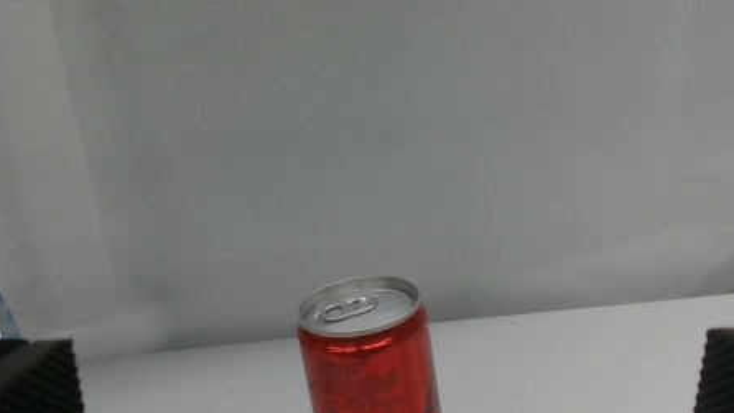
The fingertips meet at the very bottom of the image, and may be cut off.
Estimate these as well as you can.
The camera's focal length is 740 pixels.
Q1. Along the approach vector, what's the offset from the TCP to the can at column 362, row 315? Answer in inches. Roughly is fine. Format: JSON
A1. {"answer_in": 7}

